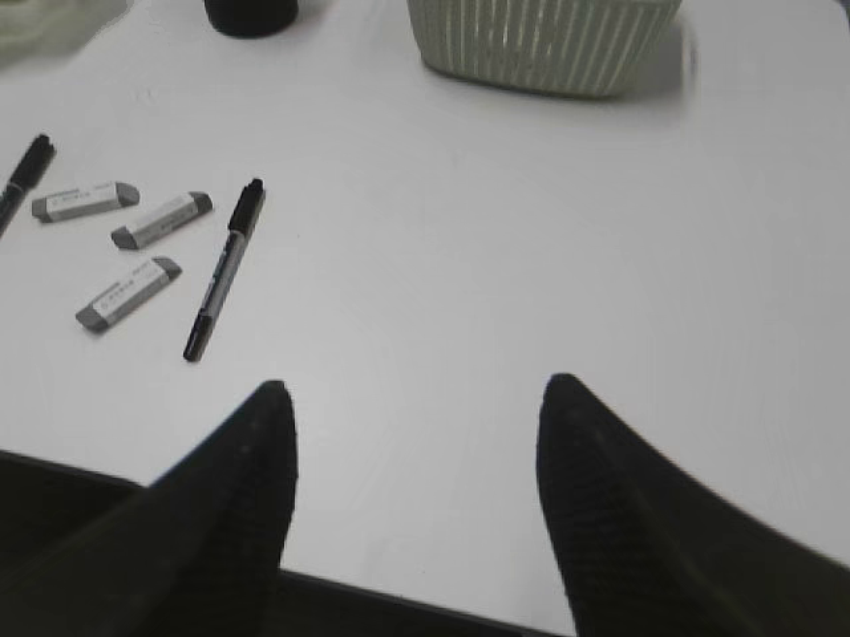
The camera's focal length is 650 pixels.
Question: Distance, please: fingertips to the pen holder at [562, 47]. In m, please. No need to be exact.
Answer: 0.41 metres.

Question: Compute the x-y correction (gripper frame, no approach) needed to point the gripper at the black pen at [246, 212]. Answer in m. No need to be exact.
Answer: Left: 0.11 metres, then down: 0.06 metres.

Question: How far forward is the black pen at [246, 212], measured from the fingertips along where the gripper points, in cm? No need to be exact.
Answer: 31 centimetres.

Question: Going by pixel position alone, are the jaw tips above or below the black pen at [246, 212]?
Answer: Below.

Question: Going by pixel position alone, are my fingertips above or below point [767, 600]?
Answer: Above.

